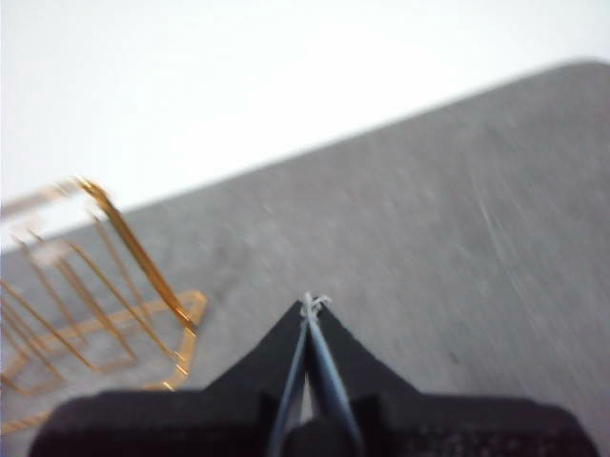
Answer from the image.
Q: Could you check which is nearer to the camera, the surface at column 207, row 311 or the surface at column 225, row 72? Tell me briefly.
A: The surface at column 207, row 311.
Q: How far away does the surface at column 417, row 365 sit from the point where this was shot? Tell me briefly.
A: It's about 306 mm away.
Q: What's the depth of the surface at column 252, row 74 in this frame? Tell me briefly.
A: 706 mm, roughly.
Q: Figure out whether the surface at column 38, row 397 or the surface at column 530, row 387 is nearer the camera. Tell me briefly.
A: Looks like the surface at column 530, row 387.
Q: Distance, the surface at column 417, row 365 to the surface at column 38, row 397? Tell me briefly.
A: I'd say 364 mm.
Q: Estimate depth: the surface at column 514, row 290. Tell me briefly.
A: Close to 335 mm.
